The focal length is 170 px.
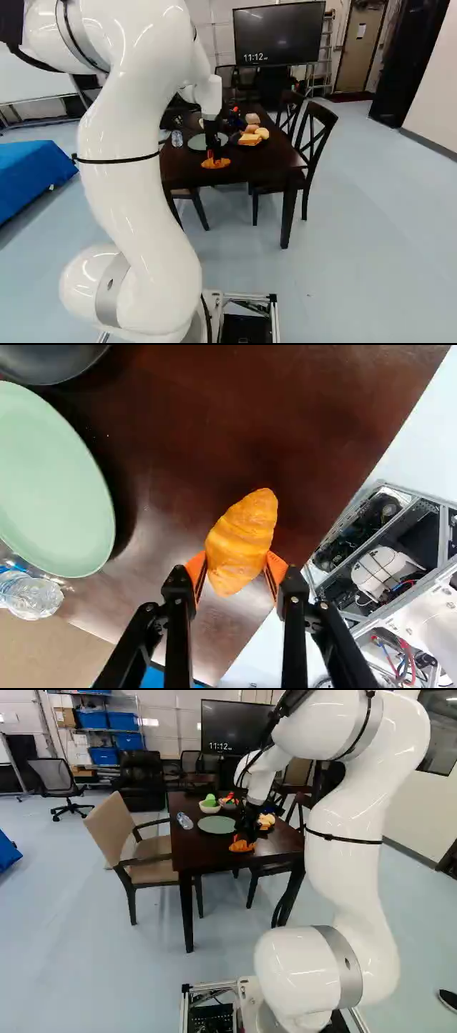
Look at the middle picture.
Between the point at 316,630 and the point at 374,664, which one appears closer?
the point at 316,630

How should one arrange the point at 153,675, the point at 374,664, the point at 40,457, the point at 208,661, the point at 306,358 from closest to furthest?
the point at 306,358
the point at 40,457
the point at 208,661
the point at 374,664
the point at 153,675

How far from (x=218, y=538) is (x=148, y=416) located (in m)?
0.14

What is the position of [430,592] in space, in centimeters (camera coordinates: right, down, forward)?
(47.8, 17.0, 40.1)

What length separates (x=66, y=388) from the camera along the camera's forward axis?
0.17 metres

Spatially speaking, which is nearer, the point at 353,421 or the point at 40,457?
the point at 353,421

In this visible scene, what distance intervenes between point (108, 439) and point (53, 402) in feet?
0.24

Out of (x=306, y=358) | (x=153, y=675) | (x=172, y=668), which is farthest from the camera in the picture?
(x=153, y=675)

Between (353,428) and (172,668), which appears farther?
(353,428)

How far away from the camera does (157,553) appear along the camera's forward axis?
0.777 feet

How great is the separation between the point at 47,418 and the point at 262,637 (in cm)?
168.5

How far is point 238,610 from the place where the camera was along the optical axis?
0.832 feet

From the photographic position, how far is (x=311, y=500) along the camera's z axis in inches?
6.88

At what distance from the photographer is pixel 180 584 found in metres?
0.13

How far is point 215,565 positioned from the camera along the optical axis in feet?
0.57

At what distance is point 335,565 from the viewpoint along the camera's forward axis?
87.5 cm

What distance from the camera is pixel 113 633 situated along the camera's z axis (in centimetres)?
32.9

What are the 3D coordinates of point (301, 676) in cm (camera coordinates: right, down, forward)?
(3.2, 7.3, 8.0)

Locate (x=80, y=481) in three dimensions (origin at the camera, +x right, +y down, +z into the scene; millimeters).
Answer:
(-186, -50, 202)

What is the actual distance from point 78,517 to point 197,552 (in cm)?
16.7

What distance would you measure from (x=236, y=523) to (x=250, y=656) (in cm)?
183.6

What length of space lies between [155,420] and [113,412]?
0.05 metres

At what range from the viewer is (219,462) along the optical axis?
0.575 feet
